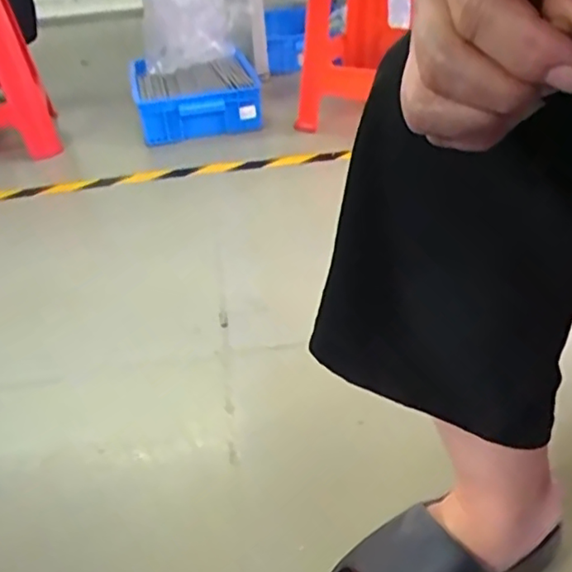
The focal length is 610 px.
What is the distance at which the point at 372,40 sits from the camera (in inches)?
59.88

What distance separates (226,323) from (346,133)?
74.1 cm

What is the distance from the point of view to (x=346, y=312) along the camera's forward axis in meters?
0.401

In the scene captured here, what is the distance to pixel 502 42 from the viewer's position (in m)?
0.204

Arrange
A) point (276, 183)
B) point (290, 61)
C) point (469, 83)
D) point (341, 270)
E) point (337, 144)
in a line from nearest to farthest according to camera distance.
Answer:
point (469, 83), point (341, 270), point (276, 183), point (337, 144), point (290, 61)

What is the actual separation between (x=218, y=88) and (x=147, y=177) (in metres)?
0.266

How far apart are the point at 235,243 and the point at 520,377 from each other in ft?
2.662

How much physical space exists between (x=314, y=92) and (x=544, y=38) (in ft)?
4.035

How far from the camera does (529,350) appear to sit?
39.4 centimetres

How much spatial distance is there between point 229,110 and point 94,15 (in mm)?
968

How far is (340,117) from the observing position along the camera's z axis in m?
1.447

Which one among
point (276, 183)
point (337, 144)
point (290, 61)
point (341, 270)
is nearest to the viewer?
point (341, 270)

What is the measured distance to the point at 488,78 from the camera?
215mm

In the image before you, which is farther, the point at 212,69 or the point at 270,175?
the point at 212,69

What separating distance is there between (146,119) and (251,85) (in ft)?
0.853

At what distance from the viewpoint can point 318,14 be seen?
1.273m

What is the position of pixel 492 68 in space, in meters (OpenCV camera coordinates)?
(0.073, -0.077, 0.214)

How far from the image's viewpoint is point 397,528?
20.40 inches

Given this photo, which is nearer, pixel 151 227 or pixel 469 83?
pixel 469 83

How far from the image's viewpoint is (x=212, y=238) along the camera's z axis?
117.3 cm

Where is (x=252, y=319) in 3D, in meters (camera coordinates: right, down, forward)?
(-0.050, 0.050, 0.904)

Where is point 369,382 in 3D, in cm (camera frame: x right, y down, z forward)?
(5.6, 6.5, 41.2)
